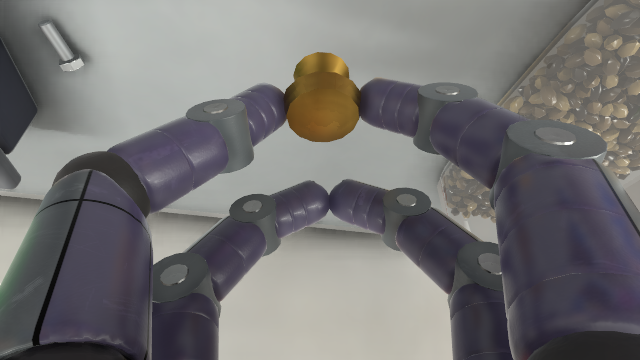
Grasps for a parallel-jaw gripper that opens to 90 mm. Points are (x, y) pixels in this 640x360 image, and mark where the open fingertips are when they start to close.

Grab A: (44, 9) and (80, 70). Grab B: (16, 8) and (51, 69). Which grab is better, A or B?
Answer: A

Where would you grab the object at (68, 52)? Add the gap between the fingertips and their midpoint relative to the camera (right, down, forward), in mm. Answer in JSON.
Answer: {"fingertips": [[27, 46], [105, 45]], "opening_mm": 50, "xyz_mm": [-165, -88, 227]}

